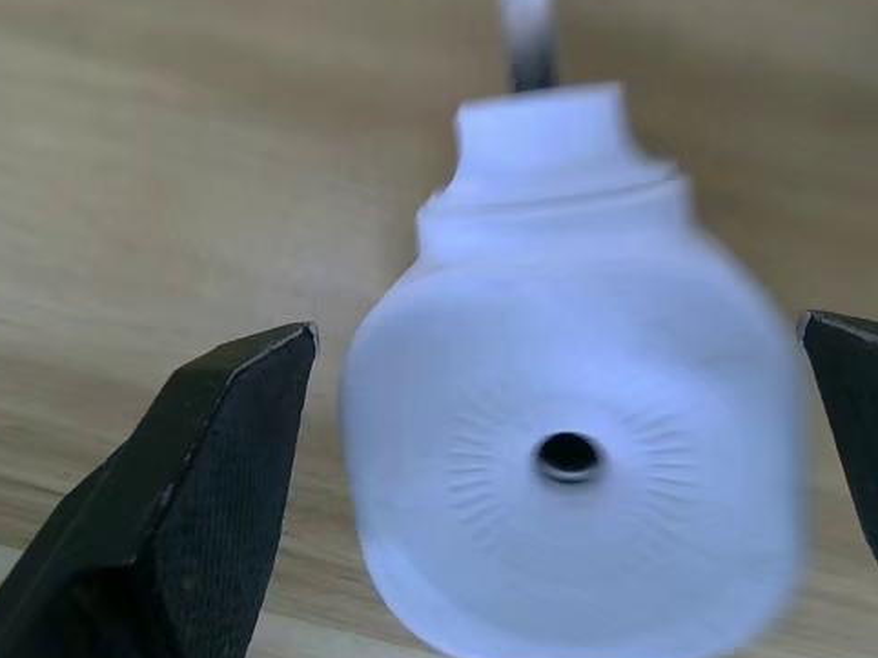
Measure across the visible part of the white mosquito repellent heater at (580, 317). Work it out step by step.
Real span ≈ 4.8 cm
Endpoints: (368, 317), (778, 317)
Span in pixels = 778 - 368 = 410 px
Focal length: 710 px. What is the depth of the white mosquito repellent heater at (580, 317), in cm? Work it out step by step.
Depth = focal length · real span / span in pixels = 710 · 4.8 / 410 = 8.3 cm
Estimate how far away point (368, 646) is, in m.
0.141
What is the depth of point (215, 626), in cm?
7.1
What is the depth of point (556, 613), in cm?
8.4
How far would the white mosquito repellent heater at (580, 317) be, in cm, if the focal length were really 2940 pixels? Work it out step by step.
Depth = focal length · real span / span in pixels = 2940 · 4.8 / 410 = 34.4 cm
